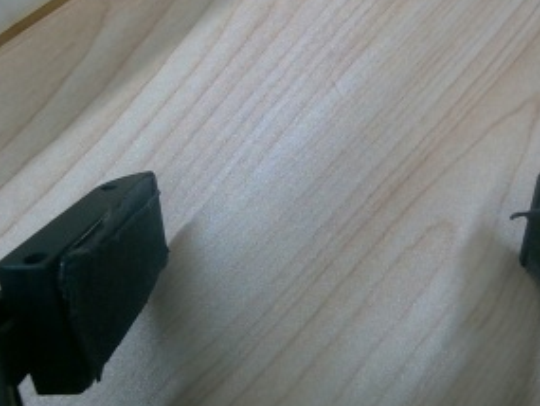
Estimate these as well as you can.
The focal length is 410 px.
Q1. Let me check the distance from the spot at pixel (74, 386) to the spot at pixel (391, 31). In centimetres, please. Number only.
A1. 12.1

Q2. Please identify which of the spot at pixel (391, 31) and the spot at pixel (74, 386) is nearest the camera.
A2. spot at pixel (74, 386)

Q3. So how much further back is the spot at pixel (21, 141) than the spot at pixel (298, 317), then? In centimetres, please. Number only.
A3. 2.6

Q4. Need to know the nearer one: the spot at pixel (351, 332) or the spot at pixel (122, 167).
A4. spot at pixel (351, 332)

